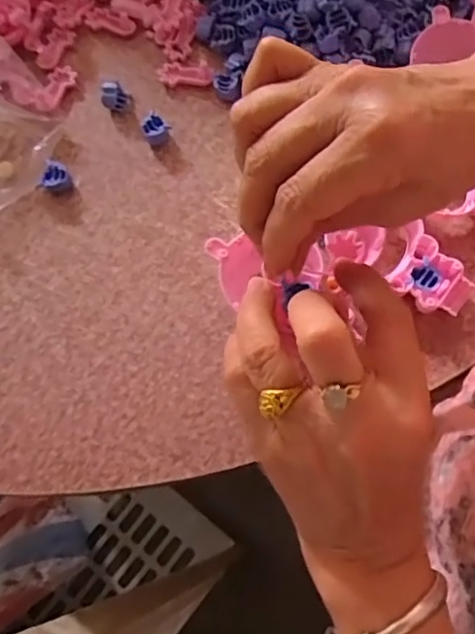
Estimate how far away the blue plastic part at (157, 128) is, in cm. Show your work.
Edges: (144, 117), (167, 143)
Actual span ~ 2.4 cm
Apparent span = sqrt((167 - 144)**2 + (143 - 117)**2) = 35 px
Focal length ~ 580 px
Depth = focal length * actual span / apparent span = 580 * 2.4 / 35 = 39.8 cm
